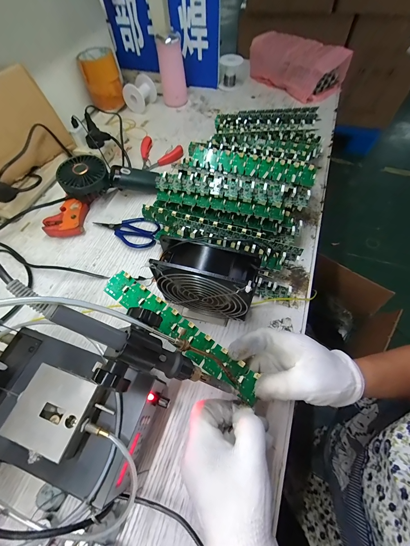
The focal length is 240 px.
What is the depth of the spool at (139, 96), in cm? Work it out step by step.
Endpoints: (126, 105), (154, 83)
Actual span ≈ 9.4 cm
Span in the image = sqrt((154 - 126)^2 + (105 - 83)^2) = 36 px
Depth = focal length * actual span / span in the image = 240 * 9.4 / 36 = 62.7 cm
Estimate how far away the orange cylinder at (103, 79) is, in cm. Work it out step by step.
Endpoints: (92, 47), (114, 110)
Actual span ≈ 17.2 cm
Span in the image = sqrt((114 - 92)^2 + (110 - 47)^2) = 67 px
Depth = focal length * actual span / span in the image = 240 * 17.2 / 67 = 61.6 cm
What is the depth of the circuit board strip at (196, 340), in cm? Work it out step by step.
Endpoints: (110, 279), (254, 391)
Actual span ≈ 19.4 cm
Span in the image = sqrt((254 - 110)^2 + (391 - 279)^2) = 182 px
Depth = focal length * actual span / span in the image = 240 * 19.4 / 182 = 25.6 cm
